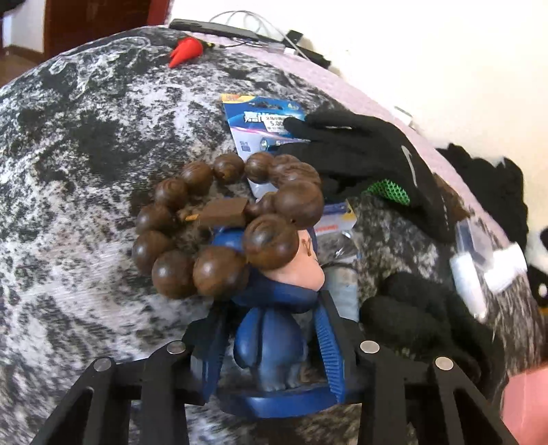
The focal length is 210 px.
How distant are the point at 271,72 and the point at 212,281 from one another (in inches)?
11.95

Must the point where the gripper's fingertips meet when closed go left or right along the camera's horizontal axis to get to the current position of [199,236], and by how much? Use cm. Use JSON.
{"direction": "left", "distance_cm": 3.5}

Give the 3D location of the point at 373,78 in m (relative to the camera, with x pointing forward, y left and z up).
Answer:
(0.401, -0.230, 0.337)

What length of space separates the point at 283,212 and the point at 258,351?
0.054m

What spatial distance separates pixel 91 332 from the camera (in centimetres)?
7.1

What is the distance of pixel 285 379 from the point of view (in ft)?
0.246

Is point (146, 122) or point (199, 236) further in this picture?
point (146, 122)

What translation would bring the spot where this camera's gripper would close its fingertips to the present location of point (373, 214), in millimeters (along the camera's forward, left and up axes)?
(41, -83, 47)

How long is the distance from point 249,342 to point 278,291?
2.3cm

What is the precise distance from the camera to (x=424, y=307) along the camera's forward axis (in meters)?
0.124

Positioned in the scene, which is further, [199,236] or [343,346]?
[199,236]

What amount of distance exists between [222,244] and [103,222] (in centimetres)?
6.6

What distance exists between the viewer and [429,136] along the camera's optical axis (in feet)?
1.425

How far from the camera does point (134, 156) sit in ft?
0.401

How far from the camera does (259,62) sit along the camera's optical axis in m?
0.281

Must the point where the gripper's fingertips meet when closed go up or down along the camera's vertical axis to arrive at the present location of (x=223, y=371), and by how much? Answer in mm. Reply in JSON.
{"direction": "down", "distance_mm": 26}

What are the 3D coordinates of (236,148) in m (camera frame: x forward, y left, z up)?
(0.151, 0.023, 0.056)

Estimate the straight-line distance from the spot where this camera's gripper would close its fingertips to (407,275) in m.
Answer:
0.094

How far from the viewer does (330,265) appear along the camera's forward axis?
0.120 meters

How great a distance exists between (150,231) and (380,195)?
0.180m

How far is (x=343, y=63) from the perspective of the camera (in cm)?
40.3

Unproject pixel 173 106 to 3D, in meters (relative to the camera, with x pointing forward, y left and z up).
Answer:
(0.158, 0.078, 0.100)

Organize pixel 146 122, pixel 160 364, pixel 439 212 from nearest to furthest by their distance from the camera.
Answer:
pixel 160 364, pixel 146 122, pixel 439 212

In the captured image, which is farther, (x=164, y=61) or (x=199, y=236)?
(x=164, y=61)

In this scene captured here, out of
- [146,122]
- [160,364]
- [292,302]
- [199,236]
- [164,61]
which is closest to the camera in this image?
[160,364]

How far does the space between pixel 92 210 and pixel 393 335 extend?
18.1cm

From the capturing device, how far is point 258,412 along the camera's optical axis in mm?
62
